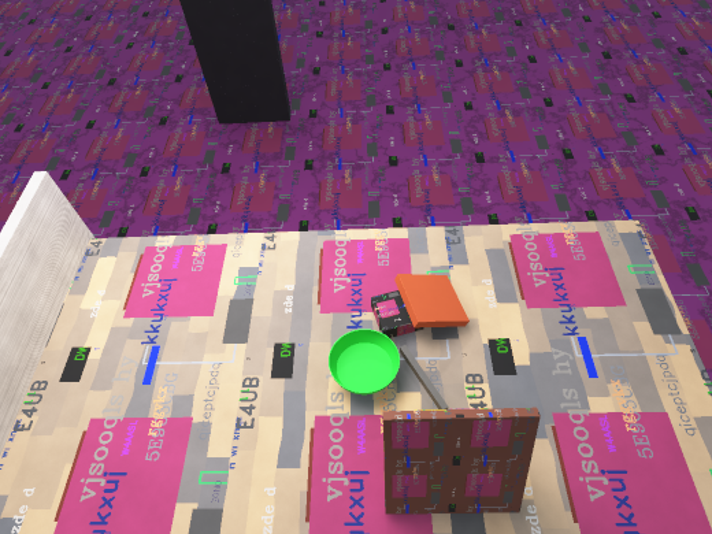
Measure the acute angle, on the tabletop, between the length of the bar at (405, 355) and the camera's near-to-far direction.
25°.

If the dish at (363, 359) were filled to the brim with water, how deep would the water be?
23 millimeters.

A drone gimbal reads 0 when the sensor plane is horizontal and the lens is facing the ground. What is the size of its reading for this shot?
38°.

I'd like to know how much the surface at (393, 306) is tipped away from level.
0°.

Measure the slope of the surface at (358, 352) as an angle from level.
1°.

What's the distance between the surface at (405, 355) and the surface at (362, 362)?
63 millimeters.

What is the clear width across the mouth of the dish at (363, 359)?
96 millimeters.

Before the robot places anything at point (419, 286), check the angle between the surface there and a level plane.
24°.

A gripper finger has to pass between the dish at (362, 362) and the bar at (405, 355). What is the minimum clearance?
12 millimeters.

